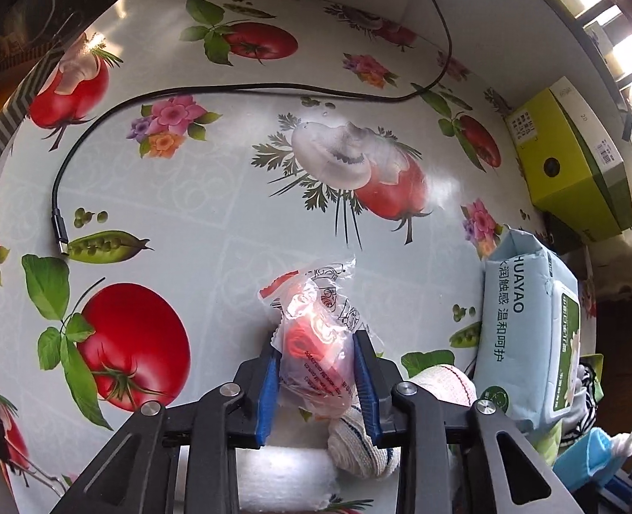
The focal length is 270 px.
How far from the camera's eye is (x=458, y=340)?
161 millimetres

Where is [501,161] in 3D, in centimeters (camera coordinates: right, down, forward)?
(21.4, -11.3, 24.1)

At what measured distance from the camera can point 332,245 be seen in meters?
0.15

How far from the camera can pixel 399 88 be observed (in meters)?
0.21

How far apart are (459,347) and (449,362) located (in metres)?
0.01

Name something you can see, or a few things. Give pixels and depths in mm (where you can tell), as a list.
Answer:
- striped rolled cloth [364,448]: 90 mm
- white rolled towel [281,478]: 90 mm
- black cable [229,88]

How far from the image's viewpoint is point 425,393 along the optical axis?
2.86 inches

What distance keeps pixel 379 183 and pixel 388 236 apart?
0.04m

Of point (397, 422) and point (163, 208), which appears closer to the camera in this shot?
point (397, 422)

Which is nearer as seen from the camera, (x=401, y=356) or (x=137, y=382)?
(x=137, y=382)

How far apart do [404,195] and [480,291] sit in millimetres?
95

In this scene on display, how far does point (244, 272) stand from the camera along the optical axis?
0.13 metres

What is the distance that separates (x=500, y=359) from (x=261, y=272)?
16.1cm

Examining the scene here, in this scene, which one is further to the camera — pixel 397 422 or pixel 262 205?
pixel 262 205

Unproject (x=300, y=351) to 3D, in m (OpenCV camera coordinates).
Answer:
(-0.006, 0.035, 0.096)

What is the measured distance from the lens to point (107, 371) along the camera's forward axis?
0.10 metres

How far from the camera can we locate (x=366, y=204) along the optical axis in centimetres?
16.2

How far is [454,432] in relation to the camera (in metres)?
0.06
